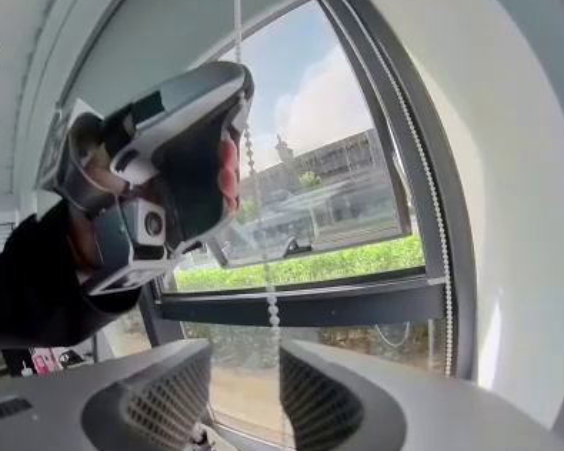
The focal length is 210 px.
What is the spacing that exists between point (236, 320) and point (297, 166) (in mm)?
508

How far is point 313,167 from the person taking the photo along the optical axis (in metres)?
0.693

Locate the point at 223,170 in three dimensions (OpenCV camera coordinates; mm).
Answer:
(-38, -37, 139)

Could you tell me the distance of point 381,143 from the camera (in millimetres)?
588

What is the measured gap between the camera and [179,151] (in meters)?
0.145

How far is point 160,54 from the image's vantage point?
528 mm

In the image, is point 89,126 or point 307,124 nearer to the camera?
point 89,126

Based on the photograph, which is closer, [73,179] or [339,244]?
[73,179]

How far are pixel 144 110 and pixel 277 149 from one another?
62.0cm

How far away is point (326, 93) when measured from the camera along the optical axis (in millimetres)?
590

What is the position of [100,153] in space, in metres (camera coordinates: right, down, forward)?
(-0.119, -0.051, 0.111)

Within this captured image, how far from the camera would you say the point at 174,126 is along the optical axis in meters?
0.117

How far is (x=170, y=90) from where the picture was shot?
10.8 centimetres

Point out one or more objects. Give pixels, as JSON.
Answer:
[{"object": "chain", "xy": [272, 296]}]

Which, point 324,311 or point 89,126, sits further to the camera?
point 324,311

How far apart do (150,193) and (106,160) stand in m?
0.040

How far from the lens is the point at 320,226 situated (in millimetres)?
750

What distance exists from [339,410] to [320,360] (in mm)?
22
